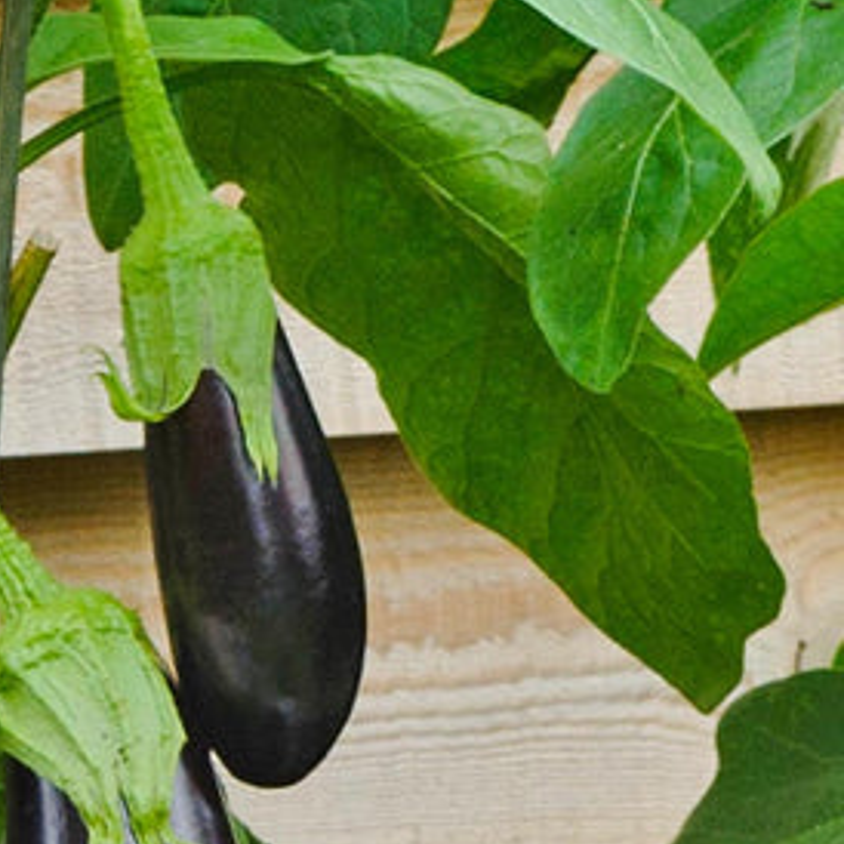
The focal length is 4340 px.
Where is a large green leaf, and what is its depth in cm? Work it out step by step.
Pixel: (469, 340)
Edge pixels: (161, 20), (746, 636)
Apparent size = √((746 - 161)² + (636 - 20)²) = 850 px
Real size ≈ 21.3 cm
Distance = focal length · real size / apparent size = 4340 · 21.3 / 850 = 108.8 cm
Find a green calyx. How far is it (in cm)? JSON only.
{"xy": [174, 232], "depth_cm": 92.6}
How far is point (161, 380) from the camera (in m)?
0.932
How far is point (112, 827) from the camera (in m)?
0.911
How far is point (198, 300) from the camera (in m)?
0.927
